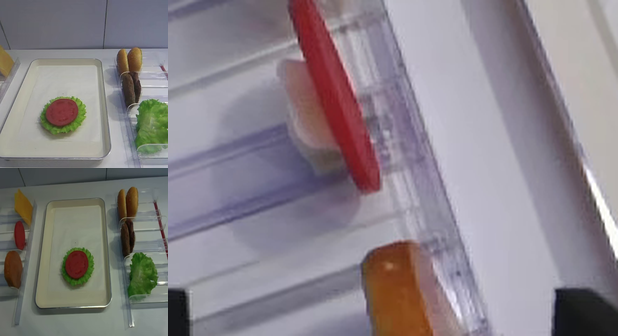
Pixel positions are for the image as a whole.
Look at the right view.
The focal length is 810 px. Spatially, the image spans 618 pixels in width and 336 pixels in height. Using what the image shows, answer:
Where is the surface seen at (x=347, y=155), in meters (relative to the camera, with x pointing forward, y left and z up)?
(0.298, 0.017, 0.005)

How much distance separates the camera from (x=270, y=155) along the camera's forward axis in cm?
36.7

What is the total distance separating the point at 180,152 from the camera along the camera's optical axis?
1.231 feet

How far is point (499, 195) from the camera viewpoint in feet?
1.132

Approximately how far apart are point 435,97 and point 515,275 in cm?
8.6

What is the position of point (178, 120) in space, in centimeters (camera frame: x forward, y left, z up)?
(38.0, 10.0, 2.2)

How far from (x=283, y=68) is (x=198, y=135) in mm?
81

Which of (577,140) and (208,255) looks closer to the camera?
(577,140)

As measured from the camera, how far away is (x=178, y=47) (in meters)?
0.390

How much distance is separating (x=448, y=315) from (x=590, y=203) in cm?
8.6

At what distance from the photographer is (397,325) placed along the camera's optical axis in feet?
0.786

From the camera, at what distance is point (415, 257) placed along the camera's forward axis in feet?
0.865

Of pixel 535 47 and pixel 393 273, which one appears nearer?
pixel 393 273

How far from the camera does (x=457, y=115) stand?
358 mm

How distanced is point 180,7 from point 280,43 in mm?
57

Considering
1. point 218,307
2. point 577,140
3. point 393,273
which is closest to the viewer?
point 393,273

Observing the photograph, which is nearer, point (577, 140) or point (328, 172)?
point (577, 140)

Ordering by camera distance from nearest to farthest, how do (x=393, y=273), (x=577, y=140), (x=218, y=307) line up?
(x=393, y=273) → (x=577, y=140) → (x=218, y=307)

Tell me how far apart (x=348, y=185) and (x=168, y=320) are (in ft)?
0.824

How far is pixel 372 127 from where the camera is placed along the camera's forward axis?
0.362 metres

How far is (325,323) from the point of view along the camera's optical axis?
13.43 inches

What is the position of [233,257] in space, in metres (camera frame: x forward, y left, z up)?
(0.356, 0.070, -0.039)

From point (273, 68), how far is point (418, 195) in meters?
0.093
